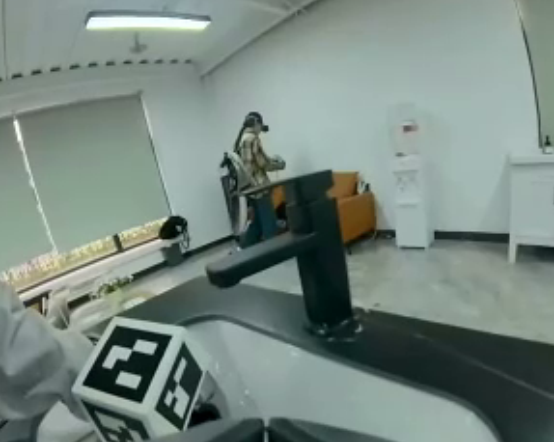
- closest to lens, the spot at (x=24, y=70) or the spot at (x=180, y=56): The spot at (x=24, y=70)
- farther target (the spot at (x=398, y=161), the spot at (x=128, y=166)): The spot at (x=128, y=166)
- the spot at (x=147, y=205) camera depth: 13 ft
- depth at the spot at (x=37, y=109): 10 ft
